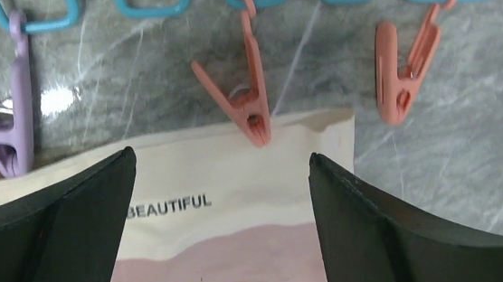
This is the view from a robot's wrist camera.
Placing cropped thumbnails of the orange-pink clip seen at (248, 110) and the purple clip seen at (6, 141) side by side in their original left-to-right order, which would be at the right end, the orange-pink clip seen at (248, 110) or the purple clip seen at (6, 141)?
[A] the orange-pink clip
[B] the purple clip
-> [A]
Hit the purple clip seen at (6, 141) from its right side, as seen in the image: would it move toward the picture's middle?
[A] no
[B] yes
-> [A]
